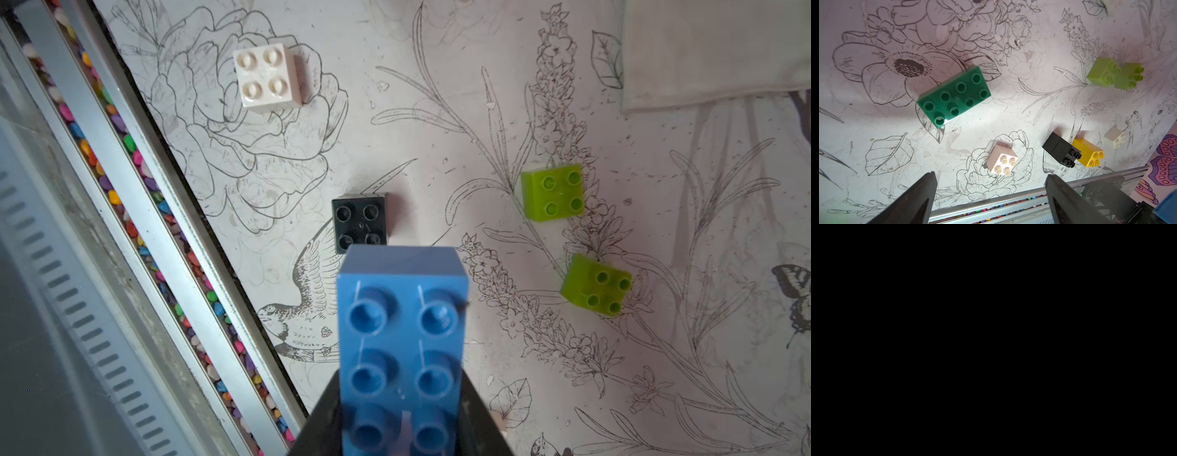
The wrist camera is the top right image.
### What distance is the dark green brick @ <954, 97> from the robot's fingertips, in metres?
Looks like 0.074 metres.

